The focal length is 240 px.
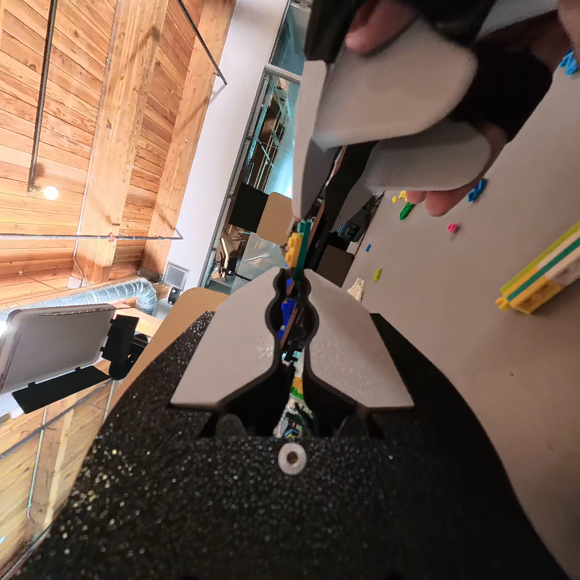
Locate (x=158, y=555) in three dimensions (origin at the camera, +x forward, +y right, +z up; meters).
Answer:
(0.038, -0.021, -0.042)

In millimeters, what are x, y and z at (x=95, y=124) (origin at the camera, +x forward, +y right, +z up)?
(2592, -2077, 1765)

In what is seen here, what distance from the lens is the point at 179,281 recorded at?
4.234 metres

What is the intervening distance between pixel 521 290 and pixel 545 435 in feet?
0.179

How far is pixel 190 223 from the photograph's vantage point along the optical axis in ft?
13.293

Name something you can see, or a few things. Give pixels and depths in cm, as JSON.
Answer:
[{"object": "yellow brick", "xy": [298, 248], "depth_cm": 11.9}, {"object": "grey table", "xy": [470, 361], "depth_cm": 12.5}]

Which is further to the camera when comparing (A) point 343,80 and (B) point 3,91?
(B) point 3,91

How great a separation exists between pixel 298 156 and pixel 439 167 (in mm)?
59

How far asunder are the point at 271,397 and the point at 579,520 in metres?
0.092

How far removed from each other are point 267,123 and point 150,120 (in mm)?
1641

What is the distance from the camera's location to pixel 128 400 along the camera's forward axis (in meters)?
0.064

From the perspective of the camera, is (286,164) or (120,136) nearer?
(120,136)

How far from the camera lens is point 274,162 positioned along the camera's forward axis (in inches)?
153.52

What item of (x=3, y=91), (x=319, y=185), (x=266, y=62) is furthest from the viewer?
(x=266, y=62)

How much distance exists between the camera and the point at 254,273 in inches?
164.10

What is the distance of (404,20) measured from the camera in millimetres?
72

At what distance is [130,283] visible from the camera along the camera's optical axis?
2.938 metres

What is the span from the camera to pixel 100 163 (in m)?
2.688
